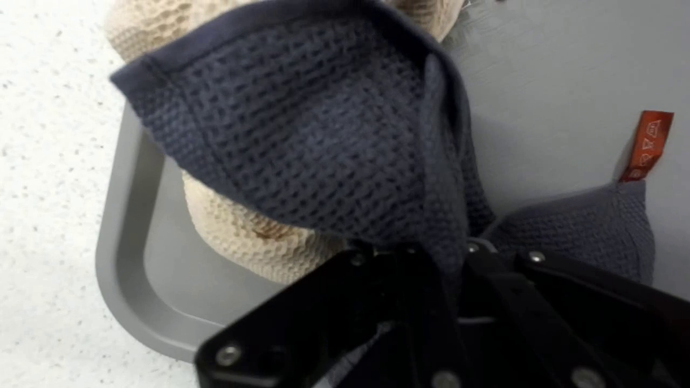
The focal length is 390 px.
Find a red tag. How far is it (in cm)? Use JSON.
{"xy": [647, 142], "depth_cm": 21.2}
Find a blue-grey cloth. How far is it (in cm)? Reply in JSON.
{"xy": [323, 129], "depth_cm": 12.5}
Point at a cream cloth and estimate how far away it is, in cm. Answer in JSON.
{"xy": [242, 231], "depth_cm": 18.7}
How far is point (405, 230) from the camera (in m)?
0.128
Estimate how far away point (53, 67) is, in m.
0.212
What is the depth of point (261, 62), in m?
0.116
